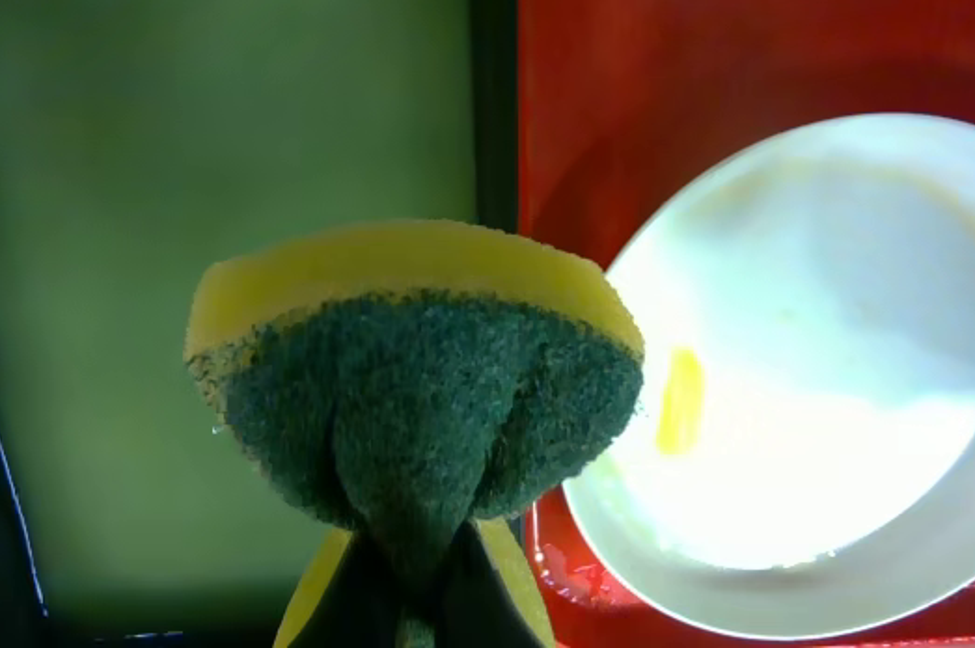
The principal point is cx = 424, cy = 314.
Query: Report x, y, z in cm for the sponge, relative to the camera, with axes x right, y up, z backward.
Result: (-0.1, -0.4, -6.6)
